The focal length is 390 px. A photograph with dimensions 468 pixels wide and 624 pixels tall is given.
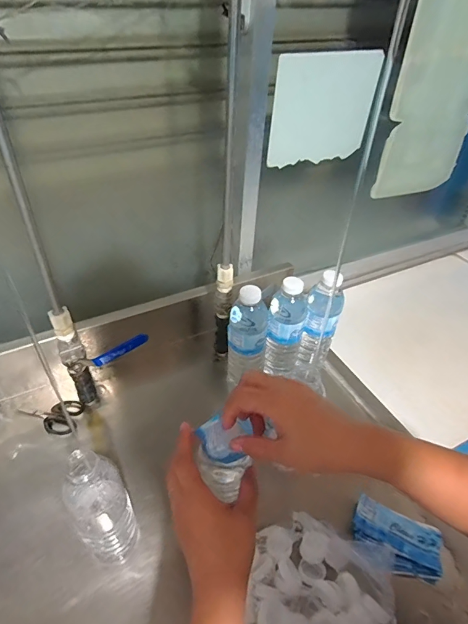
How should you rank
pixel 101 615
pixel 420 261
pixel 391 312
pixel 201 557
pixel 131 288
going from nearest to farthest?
pixel 201 557 → pixel 101 615 → pixel 131 288 → pixel 391 312 → pixel 420 261

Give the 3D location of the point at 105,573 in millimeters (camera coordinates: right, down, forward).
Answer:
(-159, 323, 476)

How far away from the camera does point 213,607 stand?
316 millimetres

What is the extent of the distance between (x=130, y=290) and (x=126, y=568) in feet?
1.441

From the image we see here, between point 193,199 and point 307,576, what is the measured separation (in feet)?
2.039

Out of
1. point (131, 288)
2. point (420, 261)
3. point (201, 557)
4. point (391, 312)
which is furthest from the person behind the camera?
point (420, 261)

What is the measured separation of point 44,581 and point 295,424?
1.272 ft

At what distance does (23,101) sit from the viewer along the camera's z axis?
25.53 inches

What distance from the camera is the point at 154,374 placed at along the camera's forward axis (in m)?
0.813

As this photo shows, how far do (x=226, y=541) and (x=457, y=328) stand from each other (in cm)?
77.8

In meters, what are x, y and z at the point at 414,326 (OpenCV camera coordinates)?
(0.404, 0.033, 0.875)

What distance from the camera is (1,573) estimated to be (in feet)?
1.543

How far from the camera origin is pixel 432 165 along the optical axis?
2.785 feet

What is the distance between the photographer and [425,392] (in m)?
0.748

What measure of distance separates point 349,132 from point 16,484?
789mm

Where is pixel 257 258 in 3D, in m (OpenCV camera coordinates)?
(0.050, -0.113, 0.826)

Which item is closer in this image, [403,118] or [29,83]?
[29,83]

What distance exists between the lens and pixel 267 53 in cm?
53.6

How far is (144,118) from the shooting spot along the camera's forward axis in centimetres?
77.7

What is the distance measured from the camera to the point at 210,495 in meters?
0.356

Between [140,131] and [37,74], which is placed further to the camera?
[140,131]

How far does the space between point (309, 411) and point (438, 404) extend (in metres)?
0.505
